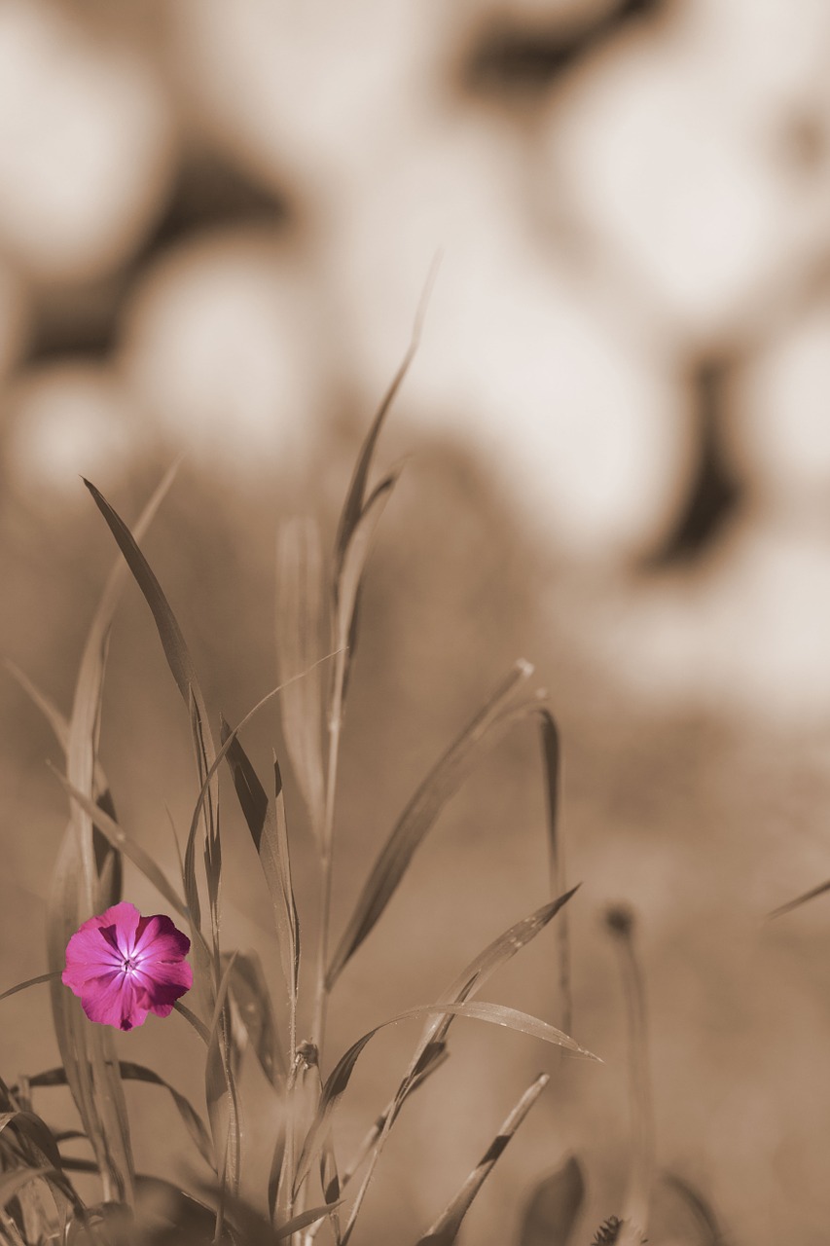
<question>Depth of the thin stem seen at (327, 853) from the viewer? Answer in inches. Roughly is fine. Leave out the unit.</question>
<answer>16</answer>
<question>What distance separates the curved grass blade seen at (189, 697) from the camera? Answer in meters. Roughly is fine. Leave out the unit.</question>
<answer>0.37</answer>
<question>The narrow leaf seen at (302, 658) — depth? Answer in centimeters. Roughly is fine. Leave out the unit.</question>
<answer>41</answer>
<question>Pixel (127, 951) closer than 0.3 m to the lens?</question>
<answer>No</answer>
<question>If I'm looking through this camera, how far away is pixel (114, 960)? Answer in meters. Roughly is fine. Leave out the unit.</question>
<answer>0.36</answer>
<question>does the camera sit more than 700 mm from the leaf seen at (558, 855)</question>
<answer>No</answer>
